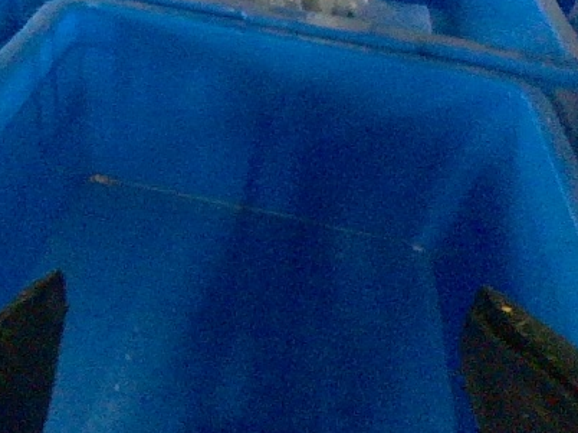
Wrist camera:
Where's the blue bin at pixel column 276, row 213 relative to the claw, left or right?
Right
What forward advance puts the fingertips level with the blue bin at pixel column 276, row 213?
Roughly 31.5 centimeters
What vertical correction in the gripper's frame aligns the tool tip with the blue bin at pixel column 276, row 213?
19.6 centimeters down
